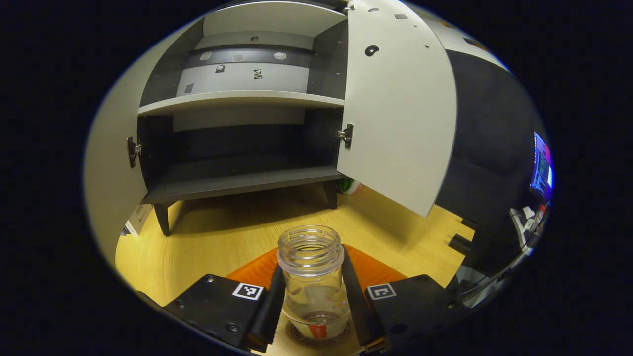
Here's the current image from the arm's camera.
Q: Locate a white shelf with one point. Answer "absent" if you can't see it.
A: (237,98)
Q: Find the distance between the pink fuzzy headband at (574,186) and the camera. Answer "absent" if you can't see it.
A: absent
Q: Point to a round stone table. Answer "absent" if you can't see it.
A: absent
